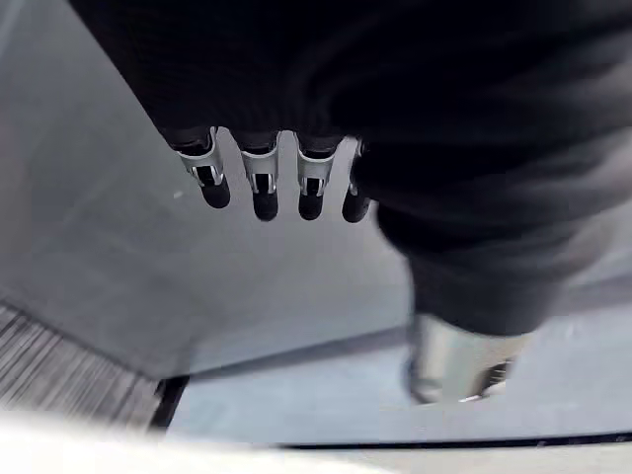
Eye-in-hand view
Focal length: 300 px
Distance of the surface at 201,81 from the lens? Answer in meters.
around 0.073 meters
Which of the two, the surface at 219,185 or the surface at 516,256, is further from the camera?
the surface at 219,185
Which sits in front relative to the camera, the surface at 608,226 or the surface at 395,248?
the surface at 608,226
Please tell me the depth of the surface at 493,232 as seen from the camera. Answer in meters.
around 0.067 meters
how far away is the surface at 299,108 from the camera in this shot
Answer in meters.
around 0.072 meters
The surface at 395,248 is how far from the surface at 219,185? Answer in meters.
around 0.111 meters
